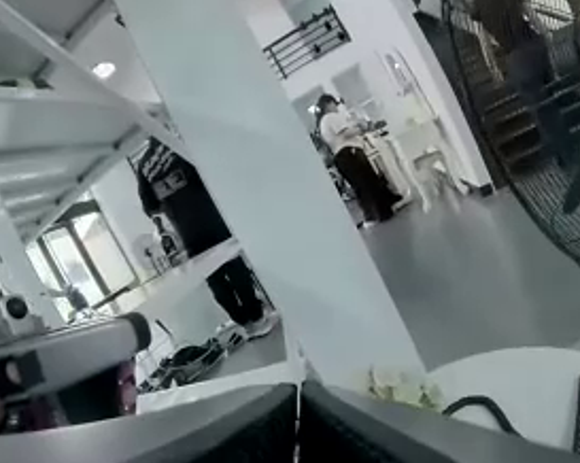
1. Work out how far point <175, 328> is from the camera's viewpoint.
3.363 meters
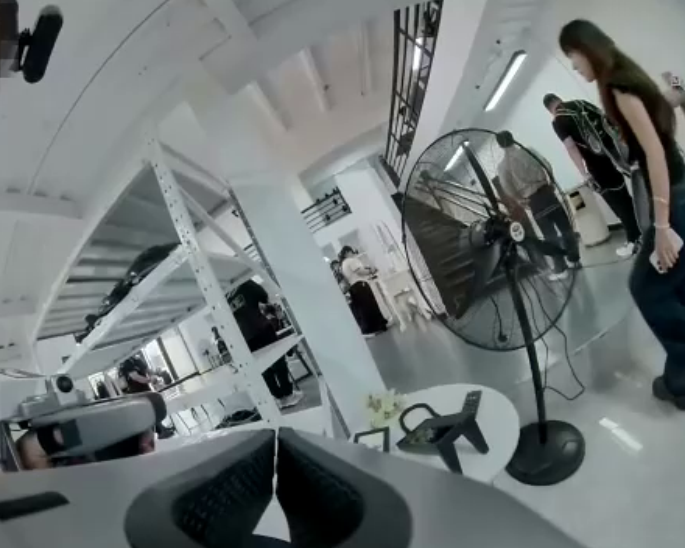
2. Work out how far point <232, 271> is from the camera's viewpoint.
1.030 meters
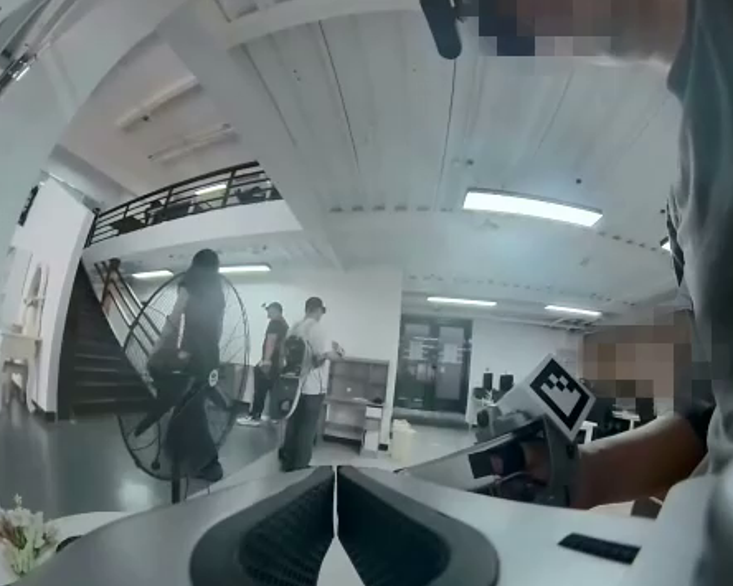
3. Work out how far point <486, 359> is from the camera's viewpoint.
4.788 meters
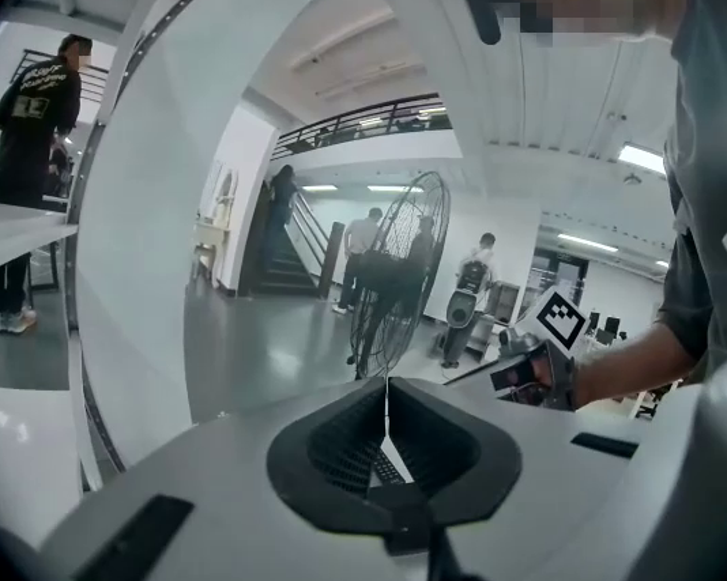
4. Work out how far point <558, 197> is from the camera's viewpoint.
2.175 meters
